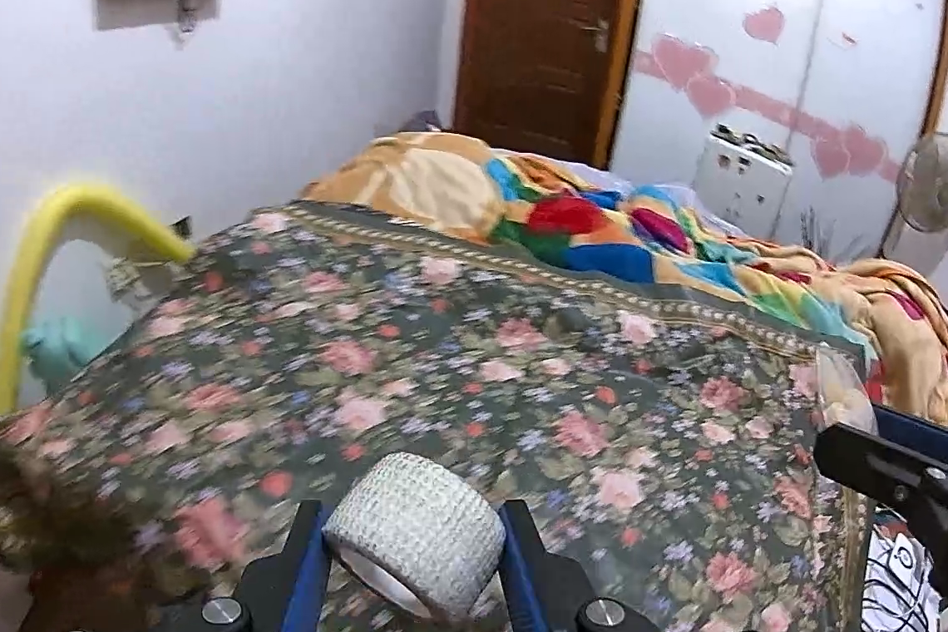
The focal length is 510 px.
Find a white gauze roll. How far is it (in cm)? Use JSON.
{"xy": [412, 528], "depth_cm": 9.1}
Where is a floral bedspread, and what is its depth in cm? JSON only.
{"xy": [323, 341], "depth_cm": 57.2}
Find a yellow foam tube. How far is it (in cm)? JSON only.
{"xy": [102, 202], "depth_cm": 93.4}
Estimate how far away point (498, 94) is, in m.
2.510
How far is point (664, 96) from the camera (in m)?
1.681
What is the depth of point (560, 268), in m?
0.719
